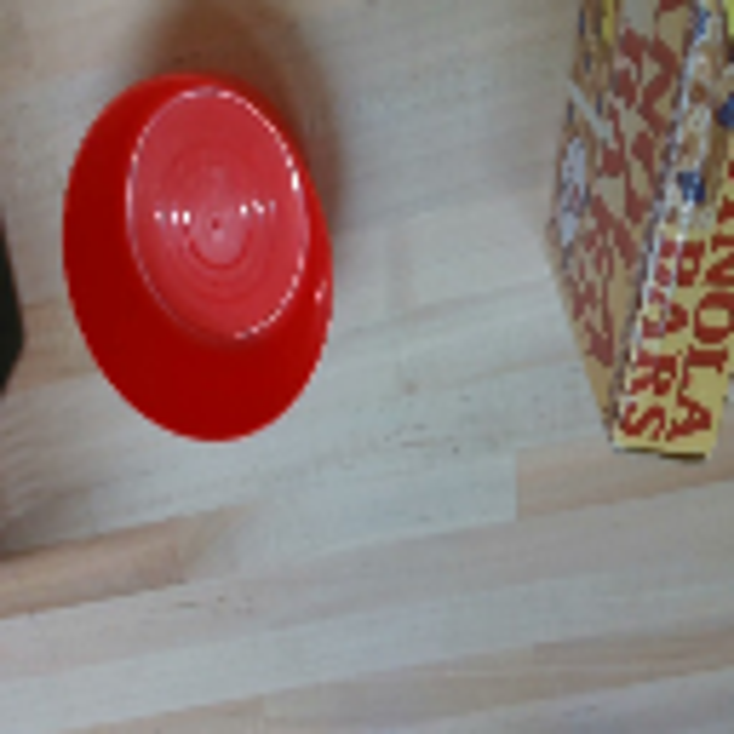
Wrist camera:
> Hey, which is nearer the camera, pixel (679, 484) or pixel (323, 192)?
pixel (323, 192)
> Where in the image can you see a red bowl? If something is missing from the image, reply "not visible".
(203, 255)
